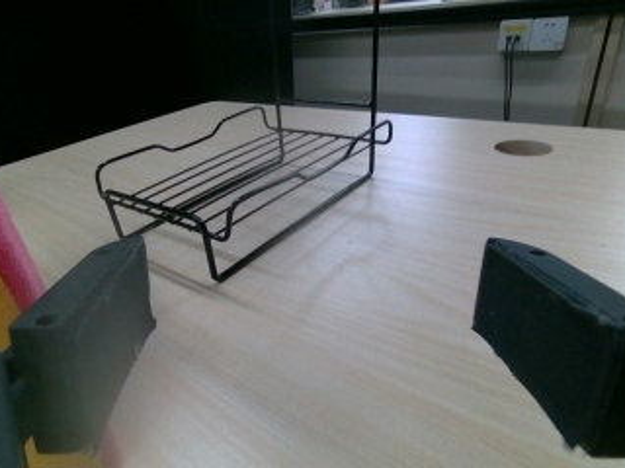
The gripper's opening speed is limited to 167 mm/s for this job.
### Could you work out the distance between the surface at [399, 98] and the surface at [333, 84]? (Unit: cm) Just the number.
27.2

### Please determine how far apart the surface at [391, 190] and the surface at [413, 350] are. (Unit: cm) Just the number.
18.4

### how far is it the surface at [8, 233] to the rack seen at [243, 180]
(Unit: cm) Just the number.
29.5

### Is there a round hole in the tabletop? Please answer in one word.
Yes

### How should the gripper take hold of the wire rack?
It should close gently around one of the sturdier outer wires and lift slowly so that the frame does not tip or bend.

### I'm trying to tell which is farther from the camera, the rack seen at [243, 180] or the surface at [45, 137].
surface at [45, 137]

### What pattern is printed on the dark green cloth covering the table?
No dark green cloth covers the table; its surface is bare and has a light wood-grain appearance.

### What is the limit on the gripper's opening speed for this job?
The gripper's opening speed is limited to 167 mm/s.

